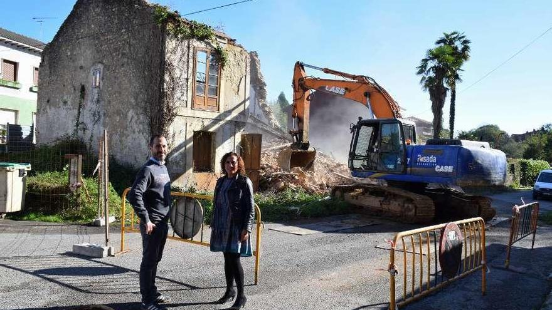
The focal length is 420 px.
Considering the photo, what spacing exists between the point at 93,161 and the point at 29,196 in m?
4.35

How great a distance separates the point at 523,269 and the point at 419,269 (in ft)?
6.06

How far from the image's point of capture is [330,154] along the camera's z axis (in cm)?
3091

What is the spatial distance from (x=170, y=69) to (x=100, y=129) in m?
4.11

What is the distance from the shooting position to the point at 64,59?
58.9 ft

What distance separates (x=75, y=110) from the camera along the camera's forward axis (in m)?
17.2

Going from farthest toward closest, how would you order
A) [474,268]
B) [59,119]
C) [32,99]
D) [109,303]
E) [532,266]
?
[32,99] → [59,119] → [532,266] → [474,268] → [109,303]

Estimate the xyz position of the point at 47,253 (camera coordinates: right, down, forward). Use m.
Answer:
(-3.70, 1.60, 6.74)

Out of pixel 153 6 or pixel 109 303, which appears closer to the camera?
pixel 109 303

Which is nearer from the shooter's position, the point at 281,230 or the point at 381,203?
the point at 281,230

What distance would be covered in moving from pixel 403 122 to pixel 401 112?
1550 millimetres

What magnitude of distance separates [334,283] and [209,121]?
10.7m

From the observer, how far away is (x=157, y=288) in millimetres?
5141

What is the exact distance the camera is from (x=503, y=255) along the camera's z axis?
25.7 ft

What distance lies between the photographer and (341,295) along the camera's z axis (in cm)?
521

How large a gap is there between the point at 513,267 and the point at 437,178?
4053 mm

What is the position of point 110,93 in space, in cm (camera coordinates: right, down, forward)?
(-625, -232, 1575)

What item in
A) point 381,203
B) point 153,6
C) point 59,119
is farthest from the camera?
point 59,119

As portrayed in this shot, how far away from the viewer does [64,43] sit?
709 inches

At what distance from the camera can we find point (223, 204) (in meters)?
4.70

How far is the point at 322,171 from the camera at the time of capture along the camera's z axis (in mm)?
17578

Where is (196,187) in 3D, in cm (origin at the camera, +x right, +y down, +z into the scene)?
(-289, 118, 1504)
